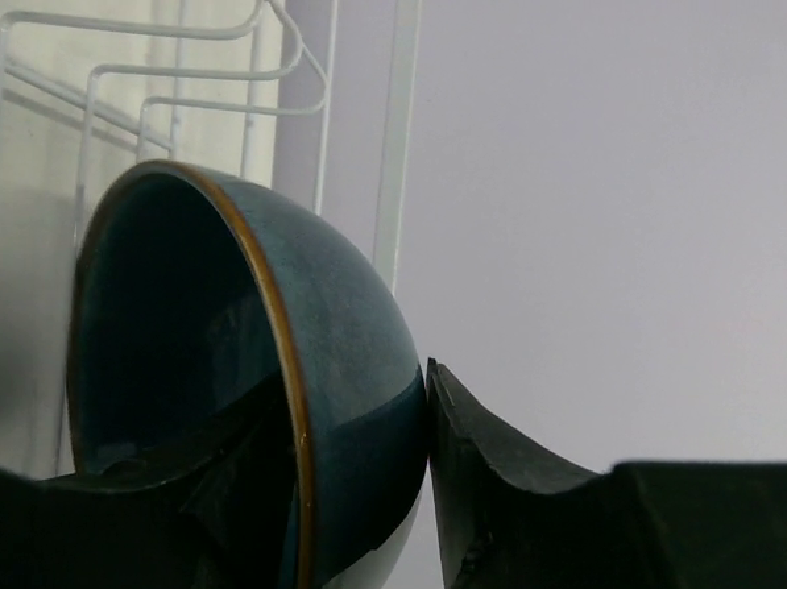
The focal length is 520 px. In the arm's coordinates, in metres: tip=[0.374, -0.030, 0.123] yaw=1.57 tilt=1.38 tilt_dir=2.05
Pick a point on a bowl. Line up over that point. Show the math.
Bowl: at (215, 287)
Where the gripper would land: (85, 339)
Error right in the image ≈ 0.025 m
Error up in the image ≈ 0.012 m
Image right, in the arm's axes = (cos(yaw), sin(yaw)) = (cos(1.57), sin(1.57)) = (0.001, 1.000)
Image up, in the arm's axes = (-sin(yaw), cos(yaw)) = (-1.000, 0.001)
Move = error right × image right + error up × image up = 0.025 × (0.001, 1.000) + 0.012 × (-1.000, 0.001) = (-0.012, 0.025) m
Target = tip + move = (0.374, -0.030) + (-0.012, 0.025) = (0.362, -0.005) m
Length of the move = √((-0.012)² + 0.025²) = 0.028 m
Lined up before moving (within 0.02 m)? 0.028 ≥ 0.02, so no
